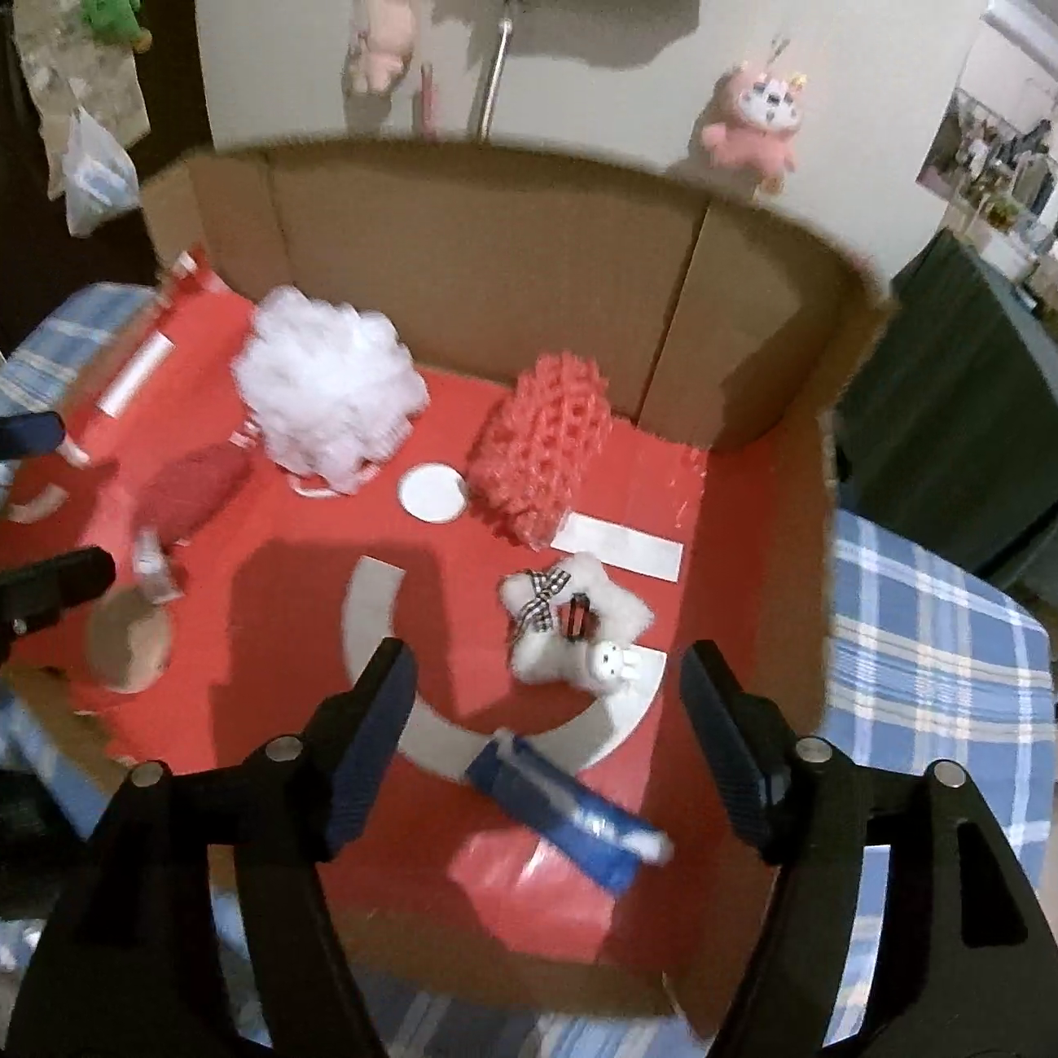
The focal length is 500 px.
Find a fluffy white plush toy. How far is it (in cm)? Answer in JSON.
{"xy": [596, 663], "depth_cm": 18.4}
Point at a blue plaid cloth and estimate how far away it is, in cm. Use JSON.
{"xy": [936, 663], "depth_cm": 21.4}
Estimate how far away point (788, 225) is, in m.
0.151
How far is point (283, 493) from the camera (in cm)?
22.7
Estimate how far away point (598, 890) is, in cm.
15.3
